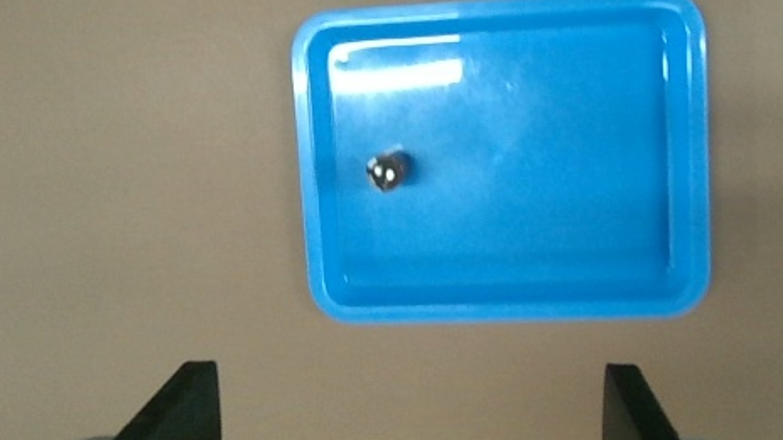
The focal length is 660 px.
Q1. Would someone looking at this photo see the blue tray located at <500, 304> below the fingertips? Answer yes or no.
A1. no

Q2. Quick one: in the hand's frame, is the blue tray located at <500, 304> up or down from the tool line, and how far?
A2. down: 97 millimeters

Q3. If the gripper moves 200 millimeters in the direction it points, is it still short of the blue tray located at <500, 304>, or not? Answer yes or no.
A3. yes

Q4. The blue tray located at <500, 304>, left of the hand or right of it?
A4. right

